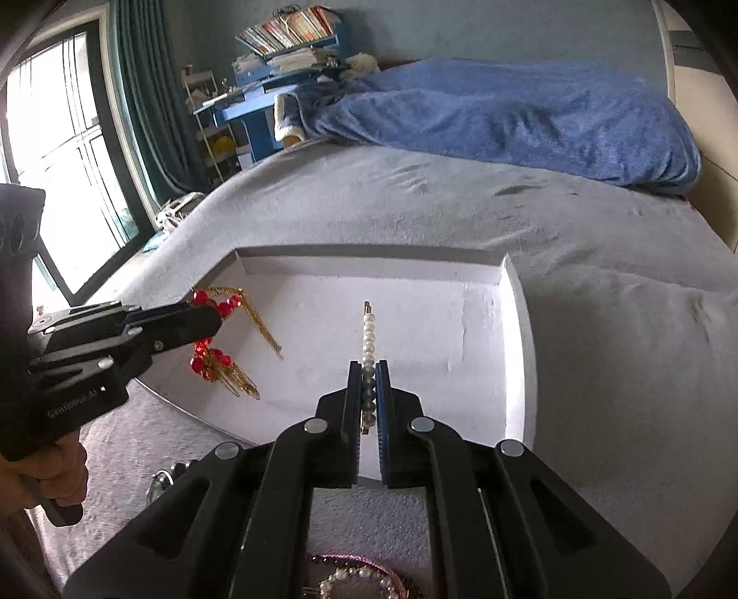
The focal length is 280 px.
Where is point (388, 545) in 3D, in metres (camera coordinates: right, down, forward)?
(0.012, 0.128, 0.108)

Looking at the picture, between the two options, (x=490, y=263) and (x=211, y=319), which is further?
(x=490, y=263)

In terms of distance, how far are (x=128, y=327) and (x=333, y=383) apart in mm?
138

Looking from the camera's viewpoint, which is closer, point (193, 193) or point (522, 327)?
point (522, 327)

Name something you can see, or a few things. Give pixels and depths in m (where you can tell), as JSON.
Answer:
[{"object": "pearl hair clip", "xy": [369, 332]}, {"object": "shallow white tray", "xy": [517, 332], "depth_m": 0.169}]

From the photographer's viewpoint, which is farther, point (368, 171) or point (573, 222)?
point (368, 171)

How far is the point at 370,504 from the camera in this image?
128 mm

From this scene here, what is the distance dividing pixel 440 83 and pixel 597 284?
88.9 centimetres

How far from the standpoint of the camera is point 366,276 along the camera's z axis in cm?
27.3

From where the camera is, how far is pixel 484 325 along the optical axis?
0.681 feet

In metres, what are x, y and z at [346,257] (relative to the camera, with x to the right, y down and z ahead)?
(-0.018, -0.043, 0.267)

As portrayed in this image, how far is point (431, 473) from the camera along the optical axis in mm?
67

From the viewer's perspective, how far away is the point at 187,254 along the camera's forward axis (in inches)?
15.35

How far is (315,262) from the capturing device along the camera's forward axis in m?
0.28

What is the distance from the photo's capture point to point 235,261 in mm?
304

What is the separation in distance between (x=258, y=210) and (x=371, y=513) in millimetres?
499

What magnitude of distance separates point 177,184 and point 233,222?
1541 millimetres

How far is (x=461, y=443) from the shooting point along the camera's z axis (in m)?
0.07
